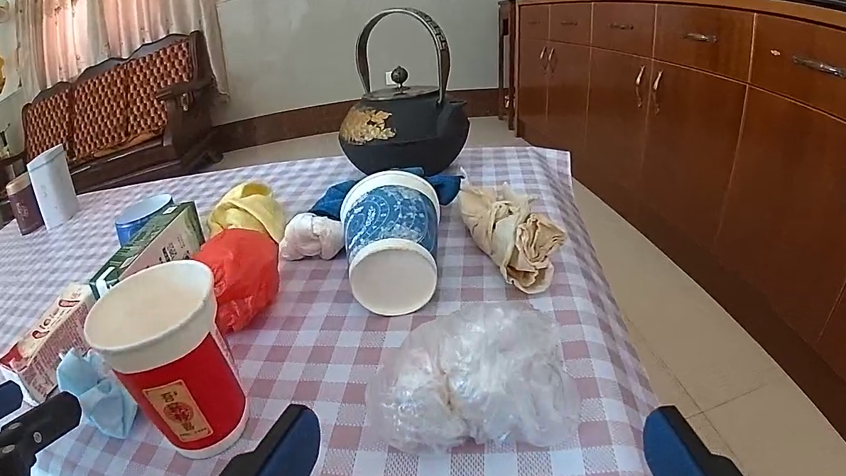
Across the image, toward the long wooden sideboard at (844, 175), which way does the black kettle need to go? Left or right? right
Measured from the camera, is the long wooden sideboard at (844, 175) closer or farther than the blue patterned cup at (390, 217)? farther
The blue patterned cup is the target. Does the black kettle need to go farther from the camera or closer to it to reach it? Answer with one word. closer
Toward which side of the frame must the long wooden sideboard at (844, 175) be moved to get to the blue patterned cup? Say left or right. left
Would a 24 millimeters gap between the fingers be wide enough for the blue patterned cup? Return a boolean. false
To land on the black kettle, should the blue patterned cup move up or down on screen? up
